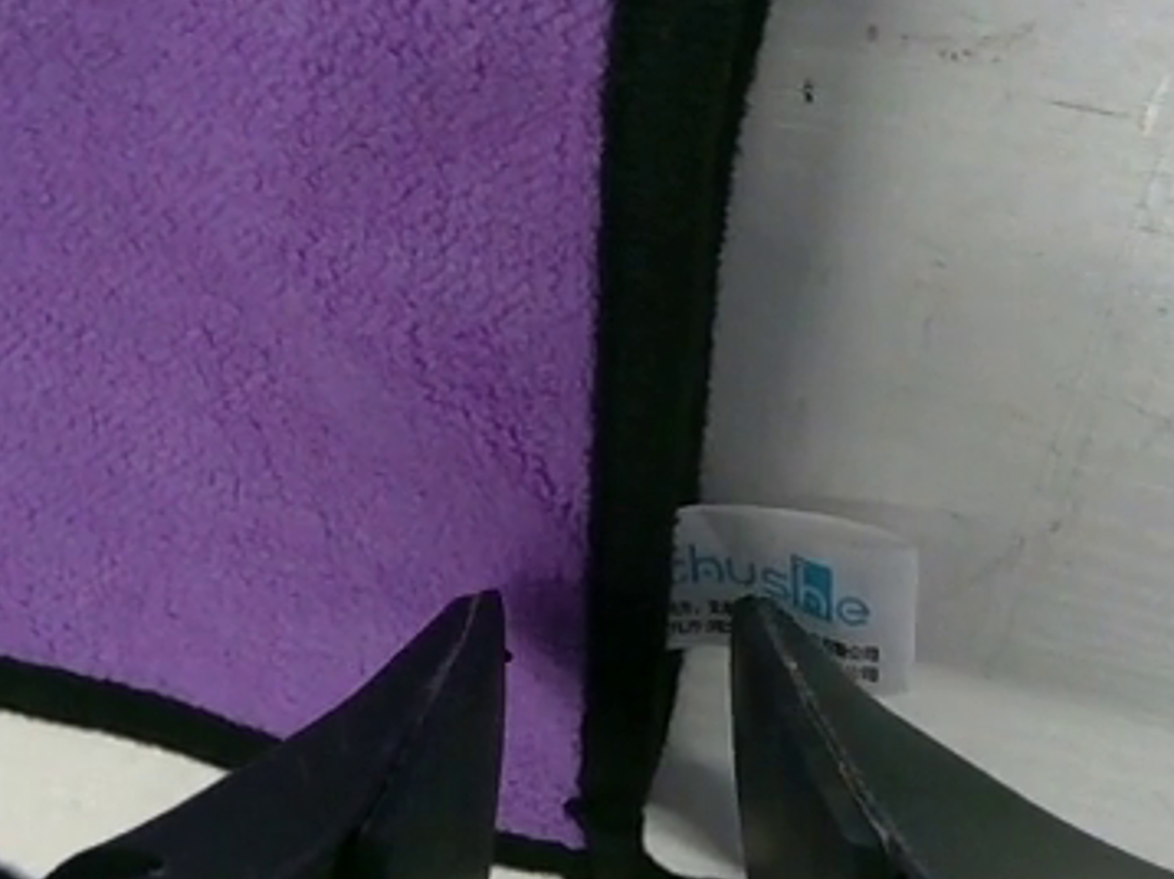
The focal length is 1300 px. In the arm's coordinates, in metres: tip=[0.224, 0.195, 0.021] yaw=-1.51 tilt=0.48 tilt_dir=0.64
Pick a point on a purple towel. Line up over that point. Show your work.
Purple towel: at (44, 159)
Where the gripper would land: (617, 621)
Gap right in the image ≈ -0.065 m
Gap up in the image ≈ 0.050 m
Image right, in the arm's axes = (cos(yaw), sin(yaw)) = (cos(-1.51), sin(-1.51)) = (0.061, -0.998)
Image up, in the arm's axes = (-sin(yaw), cos(yaw)) = (0.998, 0.061)
Move = gap right · image right + gap up · image up = -0.065 · (0.061, -0.998) + 0.050 · (0.998, 0.061) = (0.046, 0.068) m
Goal = tip + move = (0.224, 0.195) + (0.046, 0.068) = (0.270, 0.263) m
Distance to move = √(0.046² + 0.068²) = 0.082 m
Lined up before moving (within 0.02 m)? 0.082 ≥ 0.02, so no
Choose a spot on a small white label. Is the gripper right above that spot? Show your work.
Small white label: at (814, 578)
Where the gripper would land: (617, 621)
Gap right in the image ≈ 0.022 m
Gap up in the image ≈ 0.006 m
Image right, in the arm's axes = (cos(yaw), sin(yaw)) = (cos(-1.51), sin(-1.51)) = (0.061, -0.998)
Image up, in the arm's axes = (-sin(yaw), cos(yaw)) = (0.998, 0.061)
Move = gap right · image right + gap up · image up = 0.022 · (0.061, -0.998) + 0.006 · (0.998, 0.061) = (0.007, -0.022) m
Goal = tip + move = (0.224, 0.195) + (0.007, -0.022) = (0.231, 0.173) m
Distance to move = √(0.007² + (-0.022)²) = 0.023 m
Lined up (within 0.02 m)? 0.023 ≥ 0.02, so no
